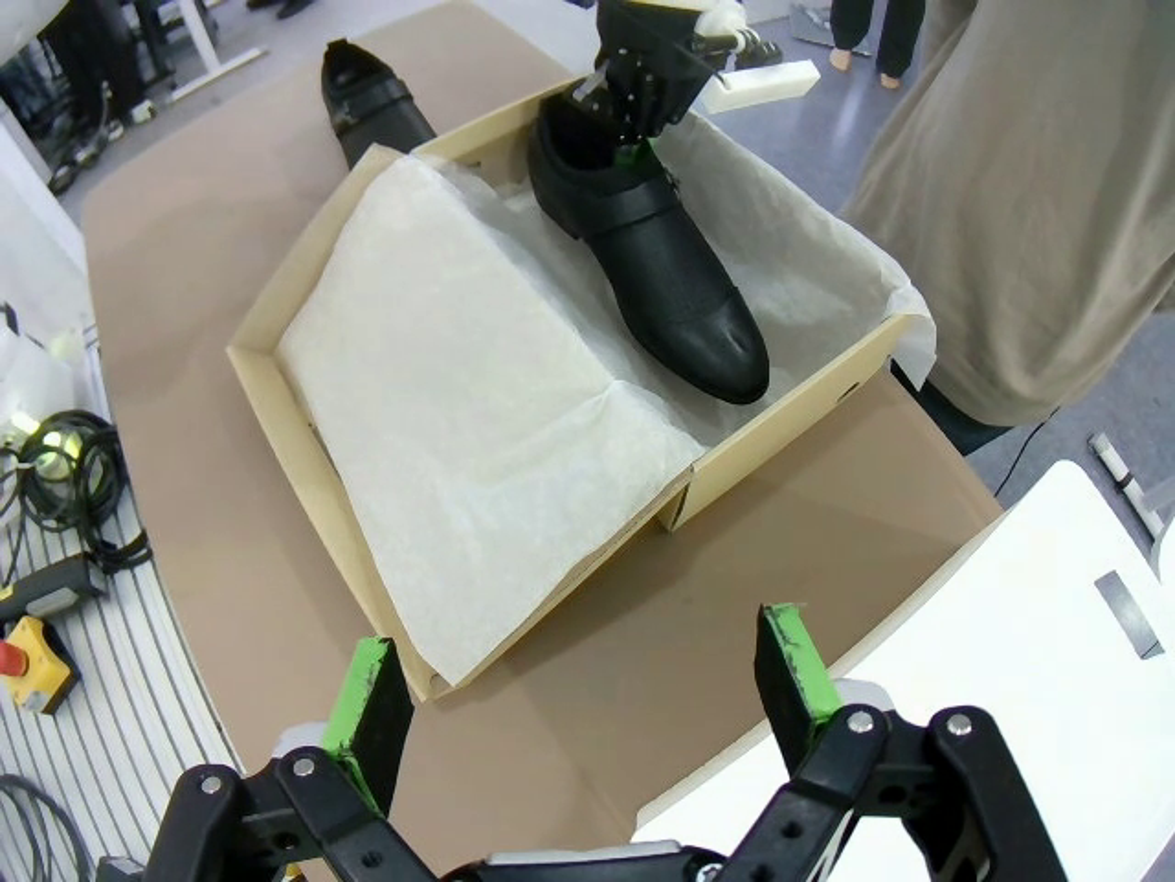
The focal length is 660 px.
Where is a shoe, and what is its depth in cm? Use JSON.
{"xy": [680, 302], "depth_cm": 43.6}
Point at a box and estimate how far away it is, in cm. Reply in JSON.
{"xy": [491, 146], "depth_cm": 50.0}
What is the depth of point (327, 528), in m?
0.446
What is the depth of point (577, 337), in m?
0.390
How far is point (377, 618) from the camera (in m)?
0.426
